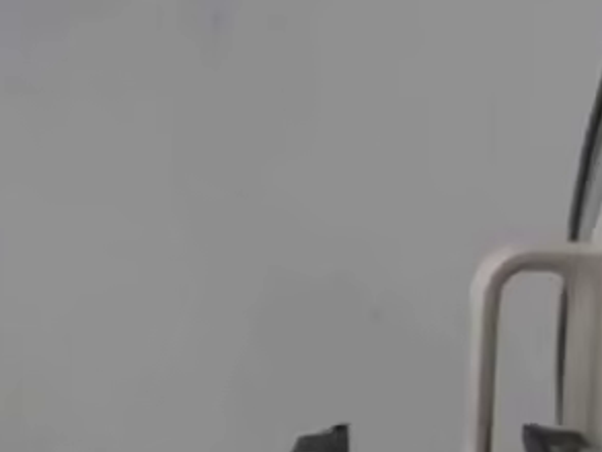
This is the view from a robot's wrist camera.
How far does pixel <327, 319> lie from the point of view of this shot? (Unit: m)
Roughly 0.556 metres
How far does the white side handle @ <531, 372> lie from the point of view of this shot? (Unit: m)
Roughly 0.533 metres
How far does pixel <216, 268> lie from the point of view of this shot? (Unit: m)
Roughly 0.568 metres
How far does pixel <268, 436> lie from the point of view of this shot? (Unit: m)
Roughly 0.576 metres
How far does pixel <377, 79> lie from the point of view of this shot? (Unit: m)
Roughly 0.529 metres
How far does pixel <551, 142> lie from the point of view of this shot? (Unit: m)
Roughly 0.512 metres
